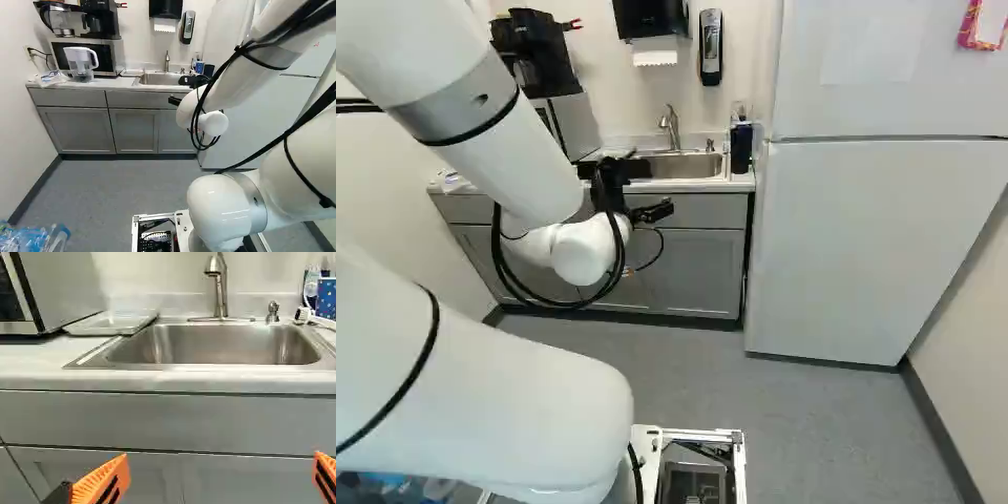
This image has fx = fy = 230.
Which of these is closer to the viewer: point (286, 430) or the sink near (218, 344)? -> Looks like point (286, 430).
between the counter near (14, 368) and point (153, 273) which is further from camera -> Point (153, 273) sits farther back.
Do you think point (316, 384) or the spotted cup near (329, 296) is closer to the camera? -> Point (316, 384) is nearer.
